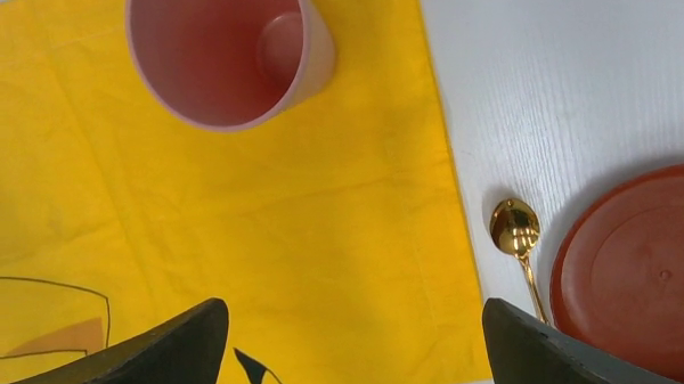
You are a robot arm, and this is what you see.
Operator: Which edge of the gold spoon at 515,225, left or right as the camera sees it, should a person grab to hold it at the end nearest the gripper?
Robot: left
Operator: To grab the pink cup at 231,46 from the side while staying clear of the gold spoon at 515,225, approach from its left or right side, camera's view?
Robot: left
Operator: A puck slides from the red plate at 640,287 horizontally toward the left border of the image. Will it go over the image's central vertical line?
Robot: yes
